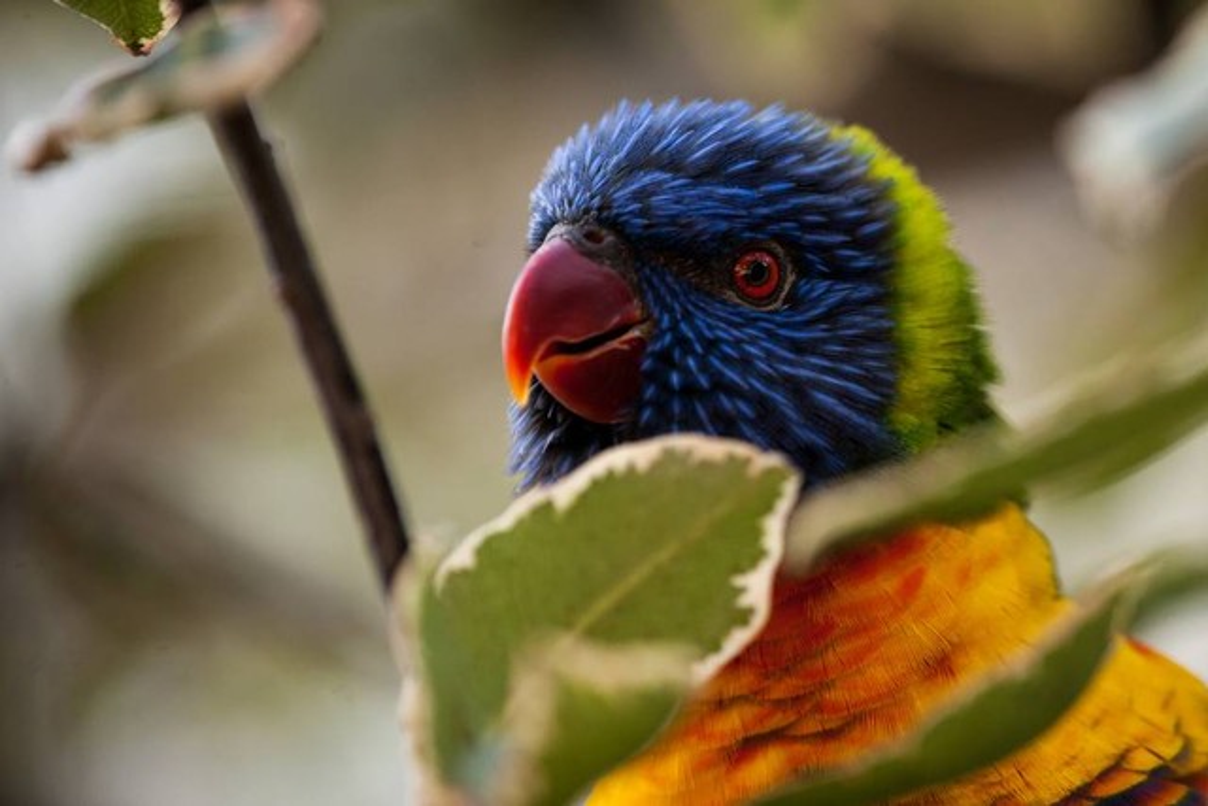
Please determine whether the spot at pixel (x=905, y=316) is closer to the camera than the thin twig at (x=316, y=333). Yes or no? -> No.
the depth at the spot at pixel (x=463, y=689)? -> 22.9 centimeters.
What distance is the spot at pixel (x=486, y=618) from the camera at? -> 23.2 centimeters.
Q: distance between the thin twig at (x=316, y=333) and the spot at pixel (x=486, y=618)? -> 4.6 centimeters.
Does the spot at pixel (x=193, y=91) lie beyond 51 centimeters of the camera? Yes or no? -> No.
